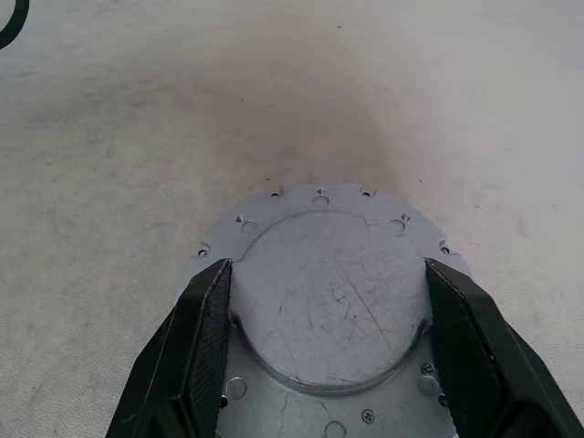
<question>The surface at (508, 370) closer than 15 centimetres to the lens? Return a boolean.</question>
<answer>True</answer>
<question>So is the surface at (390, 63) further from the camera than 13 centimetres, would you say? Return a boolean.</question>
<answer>True</answer>
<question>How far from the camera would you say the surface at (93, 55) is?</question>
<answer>~22.3 centimetres</answer>
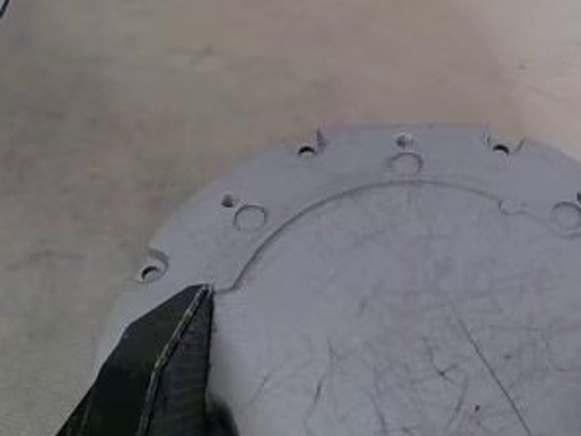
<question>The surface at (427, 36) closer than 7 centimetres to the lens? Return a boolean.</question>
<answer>False</answer>
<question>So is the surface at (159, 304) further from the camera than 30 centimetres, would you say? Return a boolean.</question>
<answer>False</answer>
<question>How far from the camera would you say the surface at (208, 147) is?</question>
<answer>~15.5 centimetres</answer>
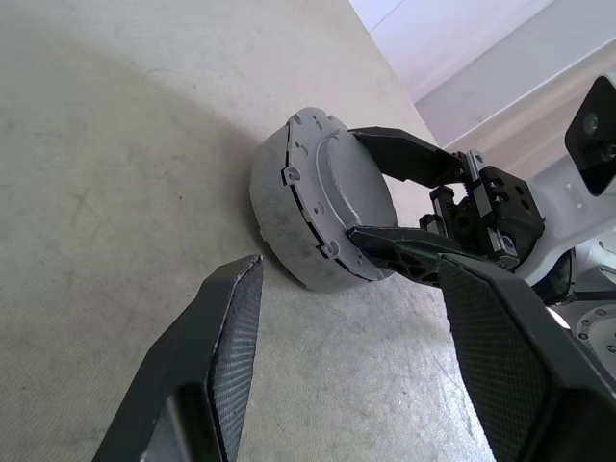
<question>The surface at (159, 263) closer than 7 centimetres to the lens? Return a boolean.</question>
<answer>False</answer>
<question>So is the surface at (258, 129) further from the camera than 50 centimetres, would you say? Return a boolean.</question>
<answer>False</answer>
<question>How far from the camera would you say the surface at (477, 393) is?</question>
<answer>~7.9 centimetres</answer>
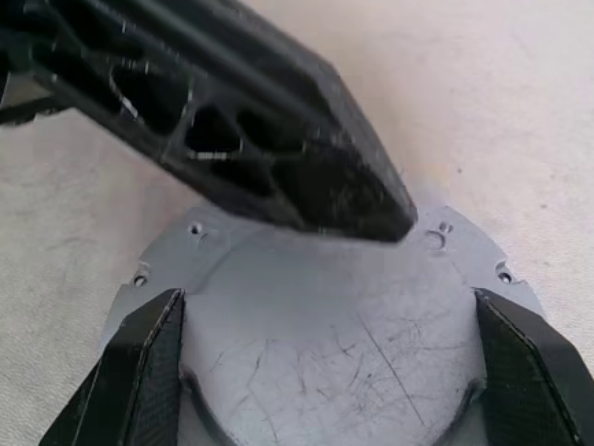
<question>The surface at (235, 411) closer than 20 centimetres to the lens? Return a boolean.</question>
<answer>True</answer>
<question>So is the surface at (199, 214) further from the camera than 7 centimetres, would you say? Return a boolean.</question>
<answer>True</answer>
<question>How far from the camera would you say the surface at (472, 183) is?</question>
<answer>~14.9 centimetres</answer>
